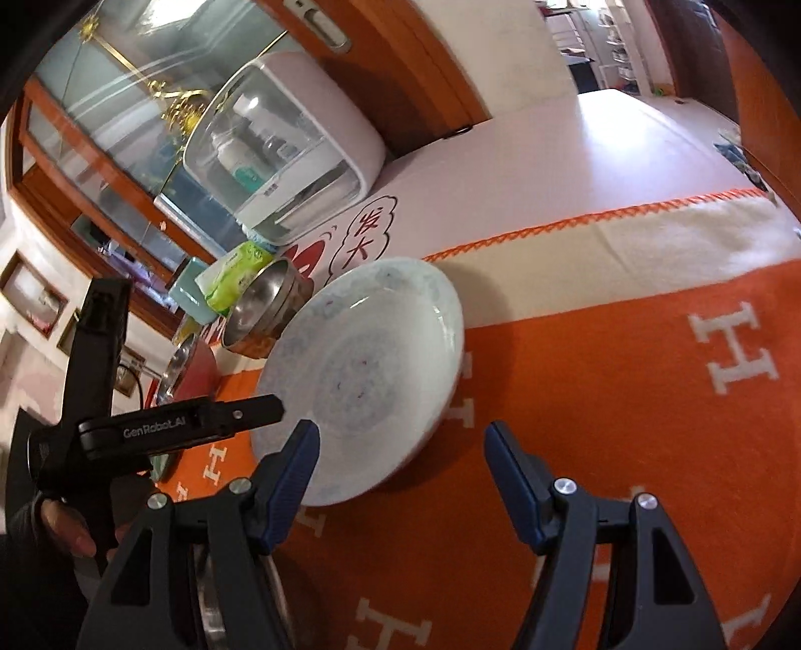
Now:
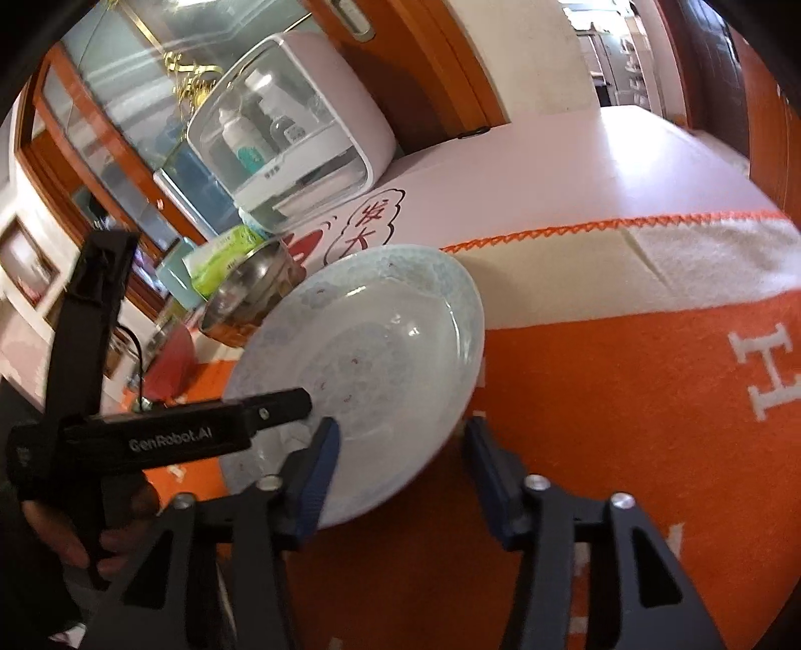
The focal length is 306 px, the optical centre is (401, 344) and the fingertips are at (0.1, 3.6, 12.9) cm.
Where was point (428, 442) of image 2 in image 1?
[423, 427]
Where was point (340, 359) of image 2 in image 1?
[352, 362]
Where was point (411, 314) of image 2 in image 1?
[408, 319]
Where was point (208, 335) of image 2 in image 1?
[231, 350]
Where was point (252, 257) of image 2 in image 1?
[262, 274]
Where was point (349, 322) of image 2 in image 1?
[357, 328]
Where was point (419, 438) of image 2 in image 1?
[416, 424]
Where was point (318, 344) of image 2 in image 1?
[332, 350]
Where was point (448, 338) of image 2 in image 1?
[438, 338]
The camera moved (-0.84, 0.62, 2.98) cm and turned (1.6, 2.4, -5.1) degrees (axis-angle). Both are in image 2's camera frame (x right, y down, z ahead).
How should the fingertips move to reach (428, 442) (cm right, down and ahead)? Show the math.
In image 1: (423, 427)
Lens distortion: small
Corrected for the turn = (423, 427) rotated by (-1.6, -2.4, 5.1) degrees = (402, 437)
Shift in x = 402 − 428 = -26 px
Pixels from centre = 402 − 401 = 1 px
Depth = (focal length × move right − pixels from centre × move ahead) ÷ shift = (306 × (-0.84) − 1 × 2.98) ÷ (-26) = (-257.04 − 2.98) ÷ (-26) = -260.02 ÷ (-26) = 10.0 cm
Right of the camera ≈ 0.9 cm
Down from the camera ≈ 3.4 cm
From the fingertips = (right, down, depth) − fingertips = (0.9, 3.4, 10.0) − (0.1, 3.6, 12.9) = (0.8, -0.2, -2.9) cm
Between the fingers? maybe
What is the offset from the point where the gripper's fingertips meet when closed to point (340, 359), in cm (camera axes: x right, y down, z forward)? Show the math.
In image 1: (352, 362)
Lens distortion: small
Corrected for the turn = (352, 362) rotated by (-1.6, -2.4, 5.1) degrees = (337, 366)
Shift in y = 366 − 359 = 7 px, too small to triangulate
Depth ≈ 18.5 cm
Right of the camera = (x − centre x) × depth ÷ focal length = (340 − 401) × 18.5 ÷ 306 = -3.7 cm
Down from the camera = (y − centre y) × depth ÷ focal length = (359 − 344) × 18.5 ÷ 306 = 0.9 cm
From the fingertips = (right, down, depth) − fingertips = (-3.7, 0.9, 18.5) − (0.1, 3.6, 12.9) = (-3.8, -2.7, 5.6) cm
Between the fingers? no
